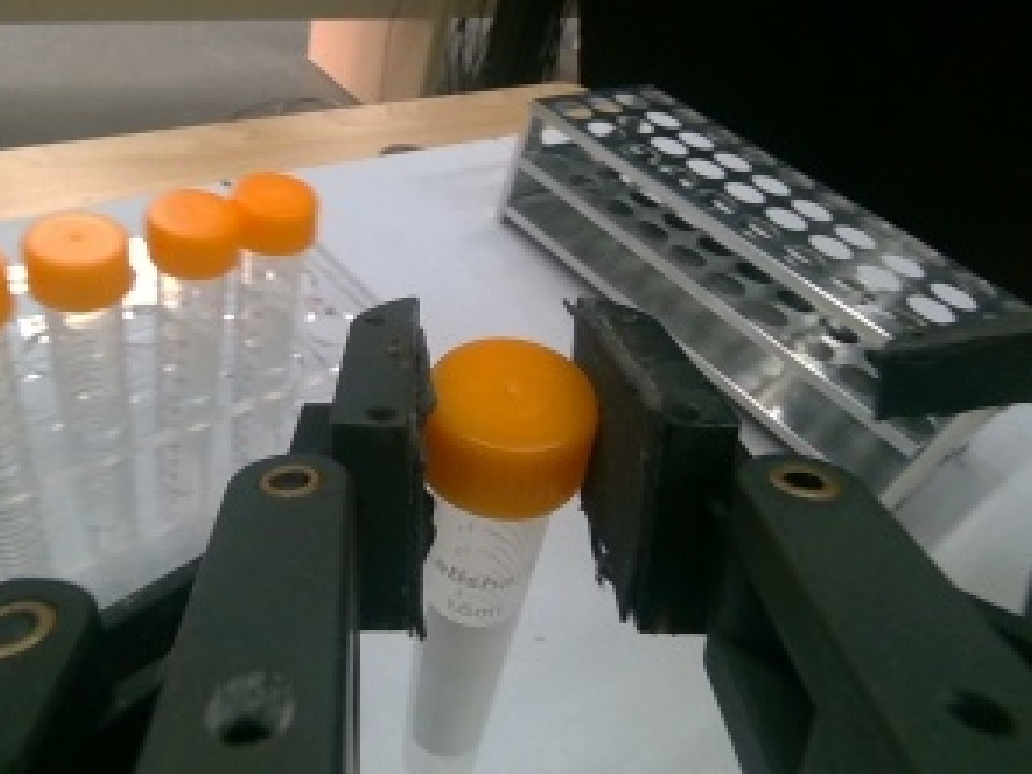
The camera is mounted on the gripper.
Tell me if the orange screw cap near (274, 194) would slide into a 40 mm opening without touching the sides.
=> yep
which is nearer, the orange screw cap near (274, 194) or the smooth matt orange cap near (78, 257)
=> the smooth matt orange cap
